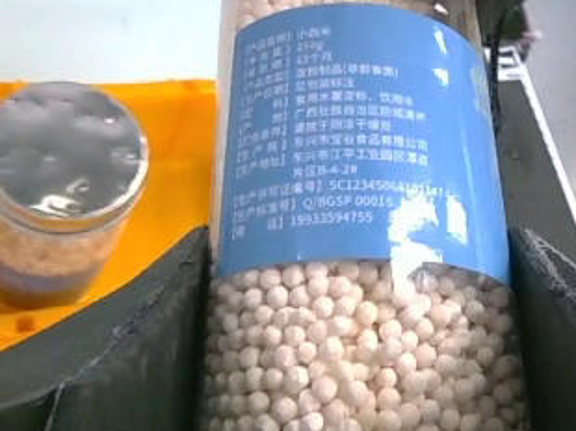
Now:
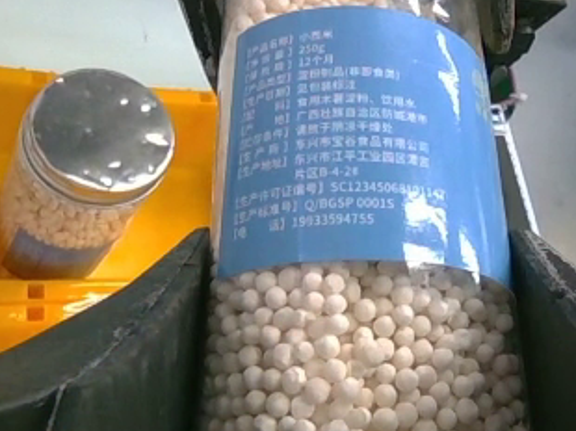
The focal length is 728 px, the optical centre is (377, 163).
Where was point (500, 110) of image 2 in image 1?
[514, 52]
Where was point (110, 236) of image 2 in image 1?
[97, 256]
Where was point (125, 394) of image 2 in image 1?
on the gripper
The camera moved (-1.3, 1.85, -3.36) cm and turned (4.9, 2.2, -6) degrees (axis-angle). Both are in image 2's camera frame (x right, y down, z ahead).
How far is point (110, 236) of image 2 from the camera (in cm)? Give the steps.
Same point in image 1: (97, 256)
Lens distortion: small
With the camera's turn undone = (97, 256) rotated by (-4.9, -2.2, 6) degrees = (49, 290)
Parallax in x = 49 - 110 = -61 px
Pixels from centre = 49 - 377 = -328 px
Depth = (focal length * move right - pixels from centre * move ahead) / parallax = (728 * (-1.3) - (-328) * (-3.36)) / (-61) = (-946.4 - 1102.08) / (-61) = -2048.48 / (-61) = 33.6 cm
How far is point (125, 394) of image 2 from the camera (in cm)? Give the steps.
Same point in image 1: it moves with the camera, so can't triangulate
Estimated depth ≈ 8.1 cm
